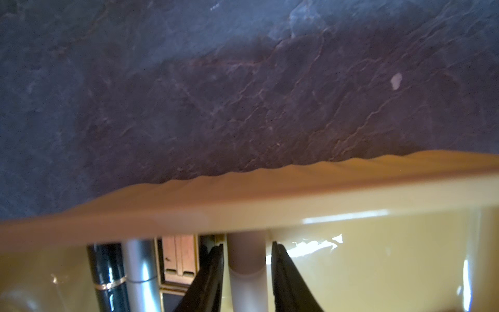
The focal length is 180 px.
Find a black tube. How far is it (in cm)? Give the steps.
Location: (108, 270)
Opposite edges: (93, 281), (124, 276)
Apparent size = √((124 − 93)² + (281 − 276)²) = 31 px
True size ≈ 1.6 cm
Depth = focal length × true size / apparent size = 180 × 1.6 / 31 = 9.3 cm
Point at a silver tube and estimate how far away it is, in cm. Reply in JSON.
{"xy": [140, 270], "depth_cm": 8.6}
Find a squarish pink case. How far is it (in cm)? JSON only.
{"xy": [179, 257], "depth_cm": 8.3}
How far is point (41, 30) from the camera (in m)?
0.09
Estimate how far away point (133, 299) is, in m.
0.09
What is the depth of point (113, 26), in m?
0.09
